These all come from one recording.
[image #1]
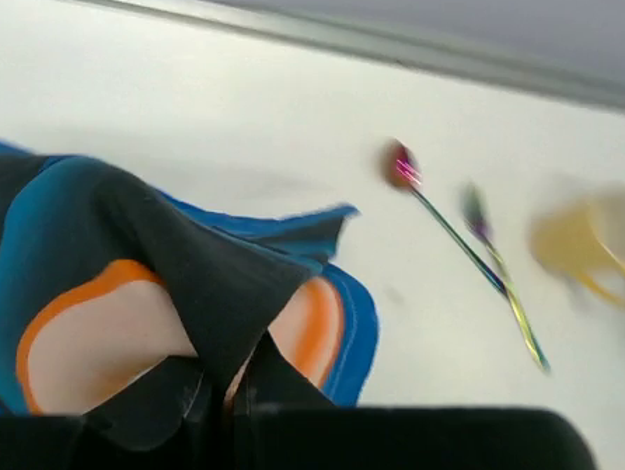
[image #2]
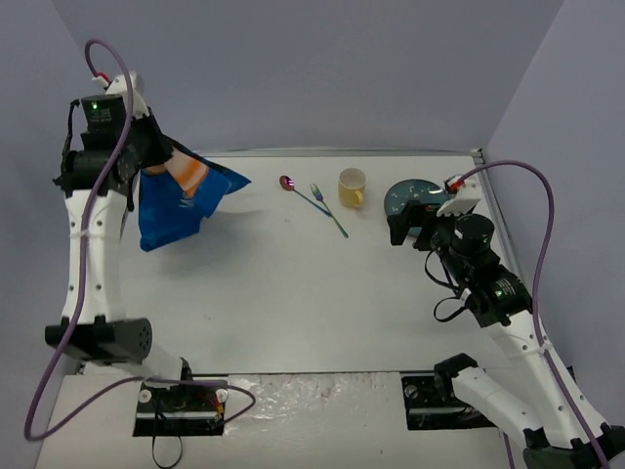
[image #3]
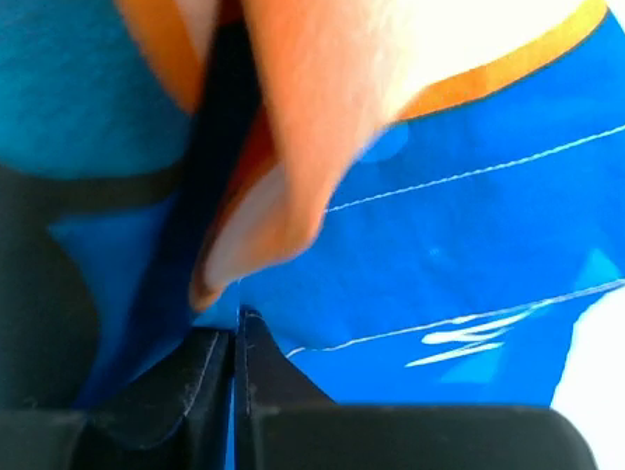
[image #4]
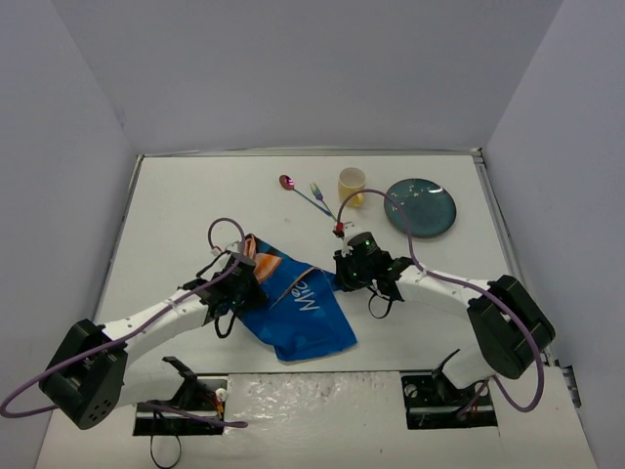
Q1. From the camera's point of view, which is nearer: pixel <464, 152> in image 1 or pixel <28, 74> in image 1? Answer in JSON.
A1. {"result": "pixel <28, 74> in image 1"}

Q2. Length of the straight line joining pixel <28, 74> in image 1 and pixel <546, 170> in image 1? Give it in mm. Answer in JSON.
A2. {"result_mm": 580}

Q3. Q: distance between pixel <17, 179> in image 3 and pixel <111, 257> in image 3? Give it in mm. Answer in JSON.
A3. {"result_mm": 24}

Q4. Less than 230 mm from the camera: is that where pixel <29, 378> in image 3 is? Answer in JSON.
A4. {"result": true}

